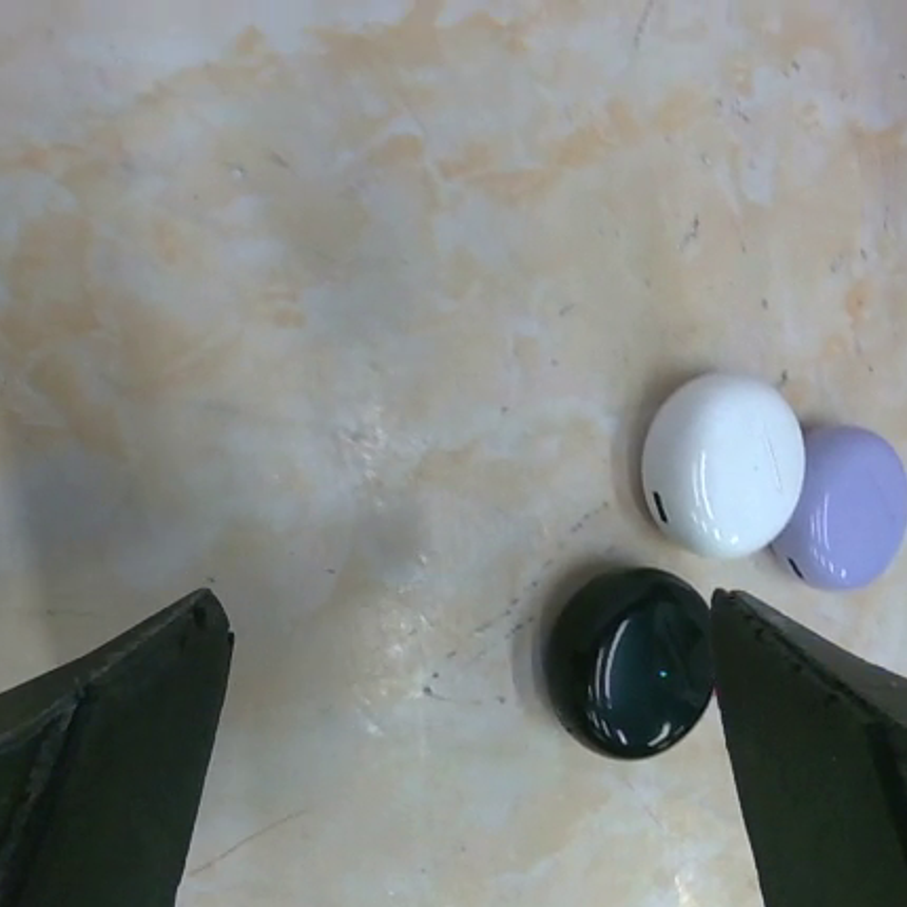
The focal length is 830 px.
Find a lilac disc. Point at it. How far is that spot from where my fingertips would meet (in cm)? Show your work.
Where the fingertips would meet: pixel (471, 614), depth ~ 14.9 cm
Lilac disc: pixel (842, 538), depth ~ 23.3 cm
Forward = object depth - fingertip depth = 23.3 - 14.9 = 8.4 cm
Right of the fingertips ~ 10.6 cm
Down from the fingertips ~ -1.0 cm
Straight-line distance = sqrt(forward**2 + right**2 + down**2) = sqrt(8.4**2 + 10.6**2 + (-1.0)**2) = 13.6 cm
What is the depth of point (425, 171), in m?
0.183
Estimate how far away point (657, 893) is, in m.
0.237
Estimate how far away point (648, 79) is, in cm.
21.1
